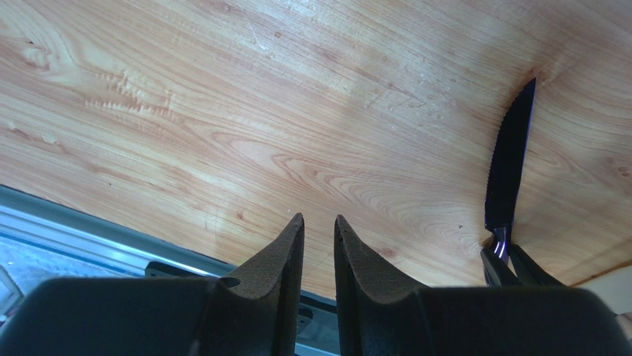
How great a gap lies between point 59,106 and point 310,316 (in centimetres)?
32.3

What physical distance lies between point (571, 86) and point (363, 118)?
105 mm

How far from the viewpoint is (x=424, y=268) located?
0.29 meters

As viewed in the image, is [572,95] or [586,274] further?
[586,274]

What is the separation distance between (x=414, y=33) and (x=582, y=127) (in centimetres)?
10.9

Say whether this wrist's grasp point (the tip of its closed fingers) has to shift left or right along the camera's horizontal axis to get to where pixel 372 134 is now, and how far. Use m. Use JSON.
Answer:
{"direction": "right", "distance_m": 0.032}

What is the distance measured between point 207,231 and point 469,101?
0.803 ft

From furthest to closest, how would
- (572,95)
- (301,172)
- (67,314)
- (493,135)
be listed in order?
(301,172), (493,135), (572,95), (67,314)

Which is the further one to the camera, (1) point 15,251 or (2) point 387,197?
(1) point 15,251

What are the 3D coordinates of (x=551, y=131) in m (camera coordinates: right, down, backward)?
(0.129, -0.028, -0.177)

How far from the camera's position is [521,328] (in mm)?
30

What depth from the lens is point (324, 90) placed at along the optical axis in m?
0.18

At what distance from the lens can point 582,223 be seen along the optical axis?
0.22 m

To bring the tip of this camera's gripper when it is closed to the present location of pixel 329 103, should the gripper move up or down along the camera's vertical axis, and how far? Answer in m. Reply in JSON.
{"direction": "up", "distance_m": 0.064}

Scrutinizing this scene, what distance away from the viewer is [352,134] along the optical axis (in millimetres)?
199

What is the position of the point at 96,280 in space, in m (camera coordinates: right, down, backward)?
(-0.024, 0.010, -0.033)

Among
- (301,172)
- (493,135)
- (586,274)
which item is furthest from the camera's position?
(586,274)

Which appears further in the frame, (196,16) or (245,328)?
(196,16)

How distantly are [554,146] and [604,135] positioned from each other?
0.02 m

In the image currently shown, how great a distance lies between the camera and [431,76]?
0.17 meters

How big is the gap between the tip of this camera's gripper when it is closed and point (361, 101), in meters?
0.08

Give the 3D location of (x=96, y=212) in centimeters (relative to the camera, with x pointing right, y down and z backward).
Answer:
(-21.7, 3.0, -30.7)

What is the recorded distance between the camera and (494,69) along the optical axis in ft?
0.52

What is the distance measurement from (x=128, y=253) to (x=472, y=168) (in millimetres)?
358

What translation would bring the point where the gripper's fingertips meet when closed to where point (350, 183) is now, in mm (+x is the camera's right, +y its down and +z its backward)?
(22, -17, -81)

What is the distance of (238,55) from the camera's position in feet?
0.57

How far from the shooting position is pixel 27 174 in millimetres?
279
